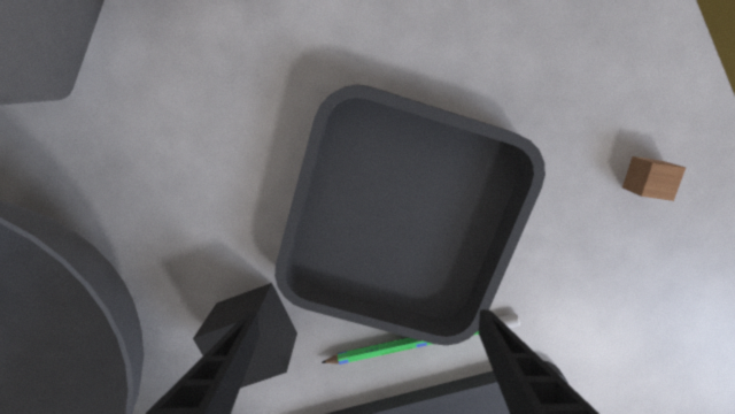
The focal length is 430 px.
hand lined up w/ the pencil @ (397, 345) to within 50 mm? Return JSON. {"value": false}
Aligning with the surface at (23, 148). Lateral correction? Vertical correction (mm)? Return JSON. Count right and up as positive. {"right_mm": -220, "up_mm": 41}
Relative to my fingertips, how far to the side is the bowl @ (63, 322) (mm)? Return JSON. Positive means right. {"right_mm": -217}
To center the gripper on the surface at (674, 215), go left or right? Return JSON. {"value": "right"}
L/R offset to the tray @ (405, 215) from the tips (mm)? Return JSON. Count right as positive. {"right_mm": 25}
